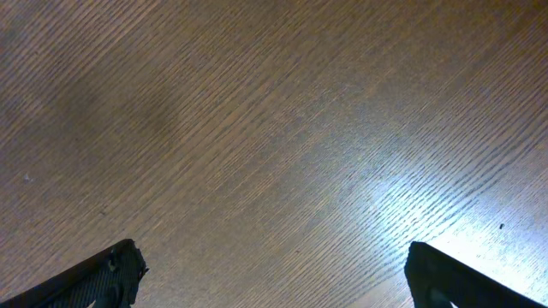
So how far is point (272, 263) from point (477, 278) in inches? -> 6.3 inches
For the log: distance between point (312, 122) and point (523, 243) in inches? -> 8.4 inches
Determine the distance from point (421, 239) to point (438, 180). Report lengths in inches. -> 1.9 inches
